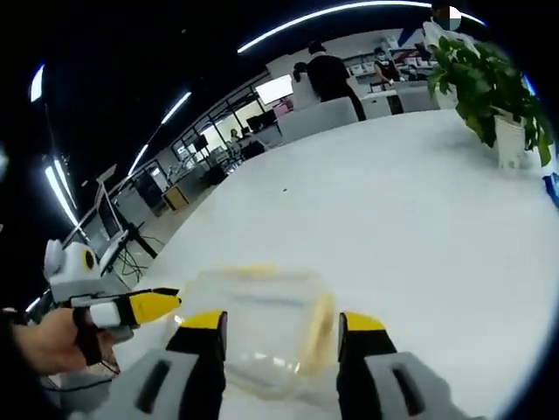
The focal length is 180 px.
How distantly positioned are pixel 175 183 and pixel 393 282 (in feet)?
17.258

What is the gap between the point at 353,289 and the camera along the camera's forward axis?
18.7cm

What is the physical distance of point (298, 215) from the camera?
1.160 feet

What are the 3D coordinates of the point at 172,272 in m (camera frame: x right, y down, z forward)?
(-0.289, 0.126, 0.418)

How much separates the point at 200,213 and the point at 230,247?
1.283 feet

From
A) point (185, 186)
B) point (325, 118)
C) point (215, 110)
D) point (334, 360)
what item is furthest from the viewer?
point (215, 110)

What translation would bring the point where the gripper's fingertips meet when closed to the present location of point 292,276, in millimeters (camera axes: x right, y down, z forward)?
(4, 15, 116)

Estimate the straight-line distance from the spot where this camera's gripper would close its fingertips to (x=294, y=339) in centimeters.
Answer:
7.9

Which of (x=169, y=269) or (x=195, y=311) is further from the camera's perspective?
(x=169, y=269)

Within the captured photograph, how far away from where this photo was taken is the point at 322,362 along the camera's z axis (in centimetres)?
13.7

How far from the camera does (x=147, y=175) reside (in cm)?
475.8

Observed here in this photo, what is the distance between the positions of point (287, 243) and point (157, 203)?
634.6 centimetres

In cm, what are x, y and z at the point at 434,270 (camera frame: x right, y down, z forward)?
(16.9, 5.0, 14.5)

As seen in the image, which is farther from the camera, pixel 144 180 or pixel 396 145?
pixel 144 180

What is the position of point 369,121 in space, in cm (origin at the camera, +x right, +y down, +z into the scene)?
(44.6, -52.1, 73.2)

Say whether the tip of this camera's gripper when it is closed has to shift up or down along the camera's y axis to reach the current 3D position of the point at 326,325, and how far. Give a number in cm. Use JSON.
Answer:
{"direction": "down", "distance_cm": 4.9}

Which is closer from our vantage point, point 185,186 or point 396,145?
point 396,145

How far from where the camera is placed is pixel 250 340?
18.9 centimetres

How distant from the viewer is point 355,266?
208 mm

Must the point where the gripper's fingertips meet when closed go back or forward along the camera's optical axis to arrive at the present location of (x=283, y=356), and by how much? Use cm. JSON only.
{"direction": "forward", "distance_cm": 3.0}

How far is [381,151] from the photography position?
1.349 ft

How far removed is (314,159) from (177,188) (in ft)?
15.260

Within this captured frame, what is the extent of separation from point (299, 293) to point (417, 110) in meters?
1.979

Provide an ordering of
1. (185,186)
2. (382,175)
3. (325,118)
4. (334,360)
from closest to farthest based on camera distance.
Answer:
1. (334,360)
2. (382,175)
3. (325,118)
4. (185,186)

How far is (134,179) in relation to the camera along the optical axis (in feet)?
14.676

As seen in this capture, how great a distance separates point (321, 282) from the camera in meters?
0.215

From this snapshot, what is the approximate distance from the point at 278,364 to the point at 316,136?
96.6 centimetres
